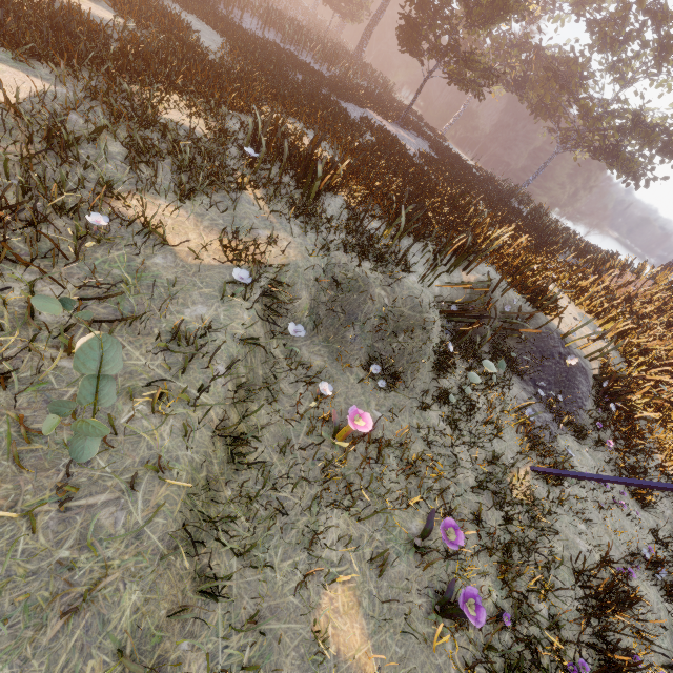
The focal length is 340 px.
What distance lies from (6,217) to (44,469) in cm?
256

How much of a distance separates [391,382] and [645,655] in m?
5.68

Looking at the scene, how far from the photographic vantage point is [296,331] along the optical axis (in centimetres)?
539

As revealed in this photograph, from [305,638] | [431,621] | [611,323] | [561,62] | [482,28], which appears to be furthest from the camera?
[561,62]

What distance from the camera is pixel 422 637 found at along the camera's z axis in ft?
12.6

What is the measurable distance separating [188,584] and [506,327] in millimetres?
10031

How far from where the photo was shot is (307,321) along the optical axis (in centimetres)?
617

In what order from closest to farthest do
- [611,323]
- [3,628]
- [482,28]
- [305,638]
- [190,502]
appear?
[3,628]
[190,502]
[305,638]
[611,323]
[482,28]

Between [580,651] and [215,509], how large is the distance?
5.40 metres

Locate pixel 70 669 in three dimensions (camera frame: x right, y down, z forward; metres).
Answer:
(-1.56, 1.95, 1.97)

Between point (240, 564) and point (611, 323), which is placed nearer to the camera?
point (240, 564)

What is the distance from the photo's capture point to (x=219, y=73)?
9594mm

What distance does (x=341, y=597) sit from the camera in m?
3.70

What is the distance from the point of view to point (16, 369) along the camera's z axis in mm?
2500

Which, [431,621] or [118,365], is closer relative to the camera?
[118,365]

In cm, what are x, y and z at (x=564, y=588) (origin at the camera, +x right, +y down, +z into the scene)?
(332, 367, 491)

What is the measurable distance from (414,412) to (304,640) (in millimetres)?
3473

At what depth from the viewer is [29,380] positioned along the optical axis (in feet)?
8.75

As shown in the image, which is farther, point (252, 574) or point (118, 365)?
point (252, 574)

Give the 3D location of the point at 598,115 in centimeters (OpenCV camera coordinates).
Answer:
(2236, -1886, 2867)

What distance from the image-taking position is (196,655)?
106 inches

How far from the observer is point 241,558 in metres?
3.51

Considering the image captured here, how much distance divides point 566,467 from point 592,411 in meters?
3.49
